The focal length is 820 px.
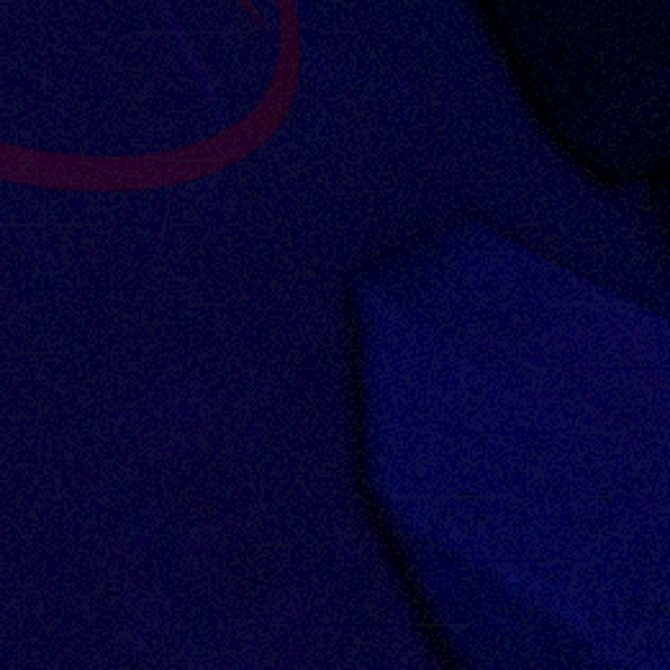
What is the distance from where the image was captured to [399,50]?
229cm

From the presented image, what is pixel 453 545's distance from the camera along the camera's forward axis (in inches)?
59.7

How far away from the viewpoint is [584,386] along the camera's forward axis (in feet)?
5.56

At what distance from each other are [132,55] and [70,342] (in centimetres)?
58

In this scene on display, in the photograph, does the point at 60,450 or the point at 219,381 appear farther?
the point at 219,381

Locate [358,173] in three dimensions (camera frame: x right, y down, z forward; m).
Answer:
(0.06, -0.39, 1.90)

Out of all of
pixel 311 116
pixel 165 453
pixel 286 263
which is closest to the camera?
pixel 165 453

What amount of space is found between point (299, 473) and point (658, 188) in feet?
7.89

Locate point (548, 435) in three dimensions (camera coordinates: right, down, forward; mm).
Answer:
(395, 168, 1574)

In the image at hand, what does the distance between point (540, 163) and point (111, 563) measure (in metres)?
2.13

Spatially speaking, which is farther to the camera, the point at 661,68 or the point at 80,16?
the point at 661,68

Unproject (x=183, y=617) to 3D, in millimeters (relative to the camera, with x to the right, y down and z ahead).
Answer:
(-197, 355, 1220)

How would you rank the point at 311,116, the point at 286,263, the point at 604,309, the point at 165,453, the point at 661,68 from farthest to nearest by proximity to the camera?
the point at 661,68 → the point at 604,309 → the point at 311,116 → the point at 286,263 → the point at 165,453

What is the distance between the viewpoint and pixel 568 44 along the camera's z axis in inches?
111

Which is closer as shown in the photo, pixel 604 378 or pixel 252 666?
pixel 252 666

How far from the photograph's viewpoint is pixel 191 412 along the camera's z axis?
1.33 metres

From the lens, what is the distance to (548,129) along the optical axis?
118 inches

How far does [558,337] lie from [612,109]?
4.67 feet

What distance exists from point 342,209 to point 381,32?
747 millimetres

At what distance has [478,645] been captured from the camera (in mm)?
1547

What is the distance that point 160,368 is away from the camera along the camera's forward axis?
1308 millimetres

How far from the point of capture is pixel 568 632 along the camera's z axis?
1.44m

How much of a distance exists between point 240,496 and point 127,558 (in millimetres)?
217
